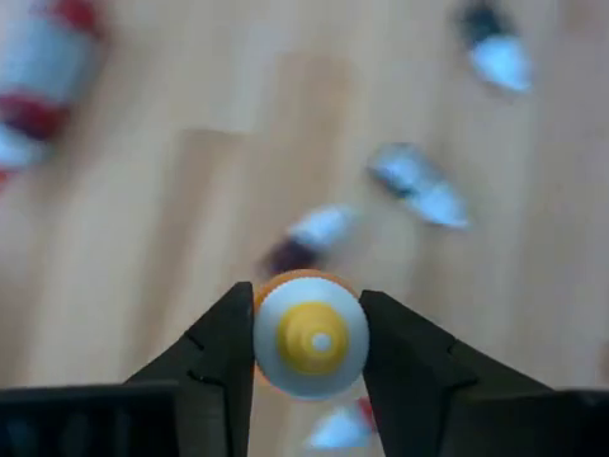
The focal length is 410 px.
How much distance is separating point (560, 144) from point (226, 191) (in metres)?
0.168

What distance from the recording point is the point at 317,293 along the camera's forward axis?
0.095 m

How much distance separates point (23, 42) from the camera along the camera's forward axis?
7.46 inches

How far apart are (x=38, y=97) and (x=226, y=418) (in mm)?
196

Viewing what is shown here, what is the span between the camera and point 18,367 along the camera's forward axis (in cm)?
20.2

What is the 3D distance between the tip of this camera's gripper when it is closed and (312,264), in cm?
9.4

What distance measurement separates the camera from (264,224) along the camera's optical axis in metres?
0.209

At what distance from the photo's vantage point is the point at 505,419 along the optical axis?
0.175 ft

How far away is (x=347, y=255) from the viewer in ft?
0.678

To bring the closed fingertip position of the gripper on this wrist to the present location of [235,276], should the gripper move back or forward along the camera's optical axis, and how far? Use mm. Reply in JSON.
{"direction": "forward", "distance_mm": 97}

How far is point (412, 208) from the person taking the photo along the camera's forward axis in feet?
0.684

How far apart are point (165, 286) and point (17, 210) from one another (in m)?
0.095

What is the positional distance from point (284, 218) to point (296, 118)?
0.175 feet

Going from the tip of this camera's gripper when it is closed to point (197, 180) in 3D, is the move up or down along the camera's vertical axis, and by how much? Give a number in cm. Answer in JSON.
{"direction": "up", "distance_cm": 4.5}

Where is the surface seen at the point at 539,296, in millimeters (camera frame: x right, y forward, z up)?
(111, 202, -32)

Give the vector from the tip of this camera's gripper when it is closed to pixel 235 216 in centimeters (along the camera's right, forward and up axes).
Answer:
(-3.8, 10.0, 2.6)

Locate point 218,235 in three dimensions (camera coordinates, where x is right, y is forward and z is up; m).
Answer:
(-0.044, 0.209, -0.004)

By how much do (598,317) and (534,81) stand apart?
4.67 inches

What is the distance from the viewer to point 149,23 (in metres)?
0.224

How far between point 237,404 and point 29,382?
0.190 m

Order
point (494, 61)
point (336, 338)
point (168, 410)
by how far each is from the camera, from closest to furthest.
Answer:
point (168, 410) → point (336, 338) → point (494, 61)

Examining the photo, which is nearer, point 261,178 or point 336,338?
point 336,338

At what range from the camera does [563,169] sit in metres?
0.209

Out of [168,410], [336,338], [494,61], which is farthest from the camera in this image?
[494,61]

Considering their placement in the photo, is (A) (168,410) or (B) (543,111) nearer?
(A) (168,410)

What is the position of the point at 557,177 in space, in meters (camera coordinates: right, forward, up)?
(0.123, 0.209, 0.025)

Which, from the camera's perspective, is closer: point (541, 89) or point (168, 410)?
point (168, 410)
